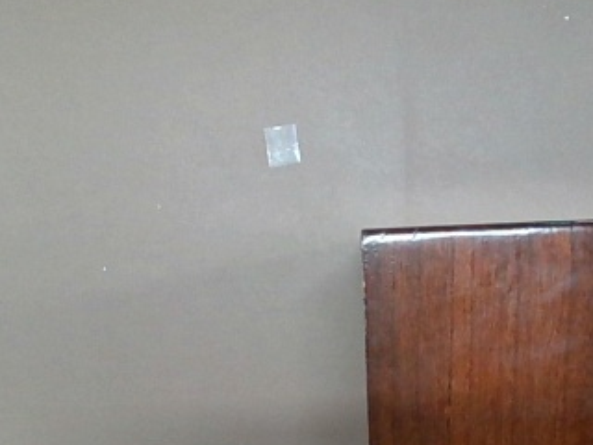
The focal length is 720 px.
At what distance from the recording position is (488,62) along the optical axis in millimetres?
539

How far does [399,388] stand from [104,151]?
33.3 cm

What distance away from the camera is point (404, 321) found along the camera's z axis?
32.5 cm

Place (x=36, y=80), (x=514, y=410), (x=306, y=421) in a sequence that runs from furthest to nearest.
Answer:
(x=36, y=80)
(x=306, y=421)
(x=514, y=410)

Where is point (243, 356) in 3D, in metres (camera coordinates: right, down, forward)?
(-0.040, 0.103, 0.542)

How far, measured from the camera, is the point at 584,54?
1.749ft

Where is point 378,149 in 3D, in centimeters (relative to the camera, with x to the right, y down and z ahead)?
(6.2, -5.3, 54.3)

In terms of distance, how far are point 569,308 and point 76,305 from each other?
1.242ft

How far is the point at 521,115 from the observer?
1.754 feet

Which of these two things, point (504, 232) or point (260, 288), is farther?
point (260, 288)

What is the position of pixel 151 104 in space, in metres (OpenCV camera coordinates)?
(-0.110, -0.088, 0.561)

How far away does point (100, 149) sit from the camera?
0.562m

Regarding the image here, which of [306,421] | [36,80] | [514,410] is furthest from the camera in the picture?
[36,80]

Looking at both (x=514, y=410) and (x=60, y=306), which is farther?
(x=60, y=306)

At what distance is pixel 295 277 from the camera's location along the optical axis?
21.35 inches

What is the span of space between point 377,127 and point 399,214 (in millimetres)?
67

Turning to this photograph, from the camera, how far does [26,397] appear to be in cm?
55.6

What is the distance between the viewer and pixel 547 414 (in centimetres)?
31.7

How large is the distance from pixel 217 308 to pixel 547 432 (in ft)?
0.952

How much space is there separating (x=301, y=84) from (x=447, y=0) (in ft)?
0.406

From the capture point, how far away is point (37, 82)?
570mm

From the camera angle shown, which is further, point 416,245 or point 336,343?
point 336,343

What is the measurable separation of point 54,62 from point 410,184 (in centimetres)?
28.8
